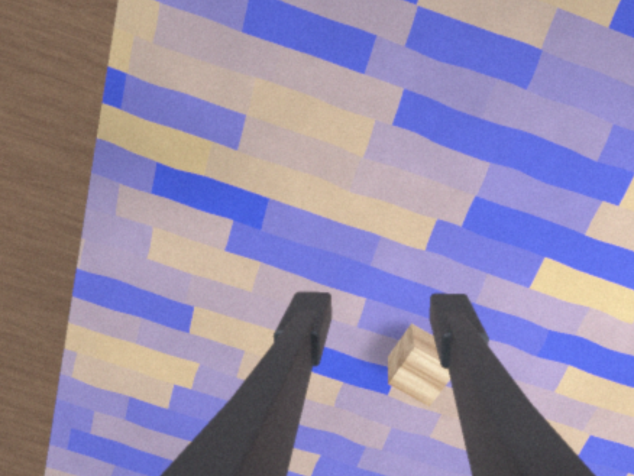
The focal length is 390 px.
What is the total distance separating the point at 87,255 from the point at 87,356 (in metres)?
0.082

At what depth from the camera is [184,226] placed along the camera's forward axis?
0.916ft

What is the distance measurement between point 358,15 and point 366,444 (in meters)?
0.304

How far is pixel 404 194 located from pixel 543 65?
11.3 centimetres

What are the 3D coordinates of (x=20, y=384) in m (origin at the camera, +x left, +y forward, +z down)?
(1.022, 1.528, 0.513)

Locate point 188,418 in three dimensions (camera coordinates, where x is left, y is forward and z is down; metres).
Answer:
(0.097, 0.322, 0.142)

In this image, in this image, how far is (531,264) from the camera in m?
0.243

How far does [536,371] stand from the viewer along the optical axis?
26.2cm

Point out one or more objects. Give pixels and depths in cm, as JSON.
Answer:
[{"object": "block", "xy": [417, 366], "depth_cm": 24.2}]

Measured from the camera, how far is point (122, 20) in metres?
0.250

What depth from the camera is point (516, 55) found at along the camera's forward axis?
21.3cm

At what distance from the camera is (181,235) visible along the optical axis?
28.1 centimetres

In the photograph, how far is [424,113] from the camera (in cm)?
23.1

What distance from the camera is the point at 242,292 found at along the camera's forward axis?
0.936 ft

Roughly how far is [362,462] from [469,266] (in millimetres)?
181
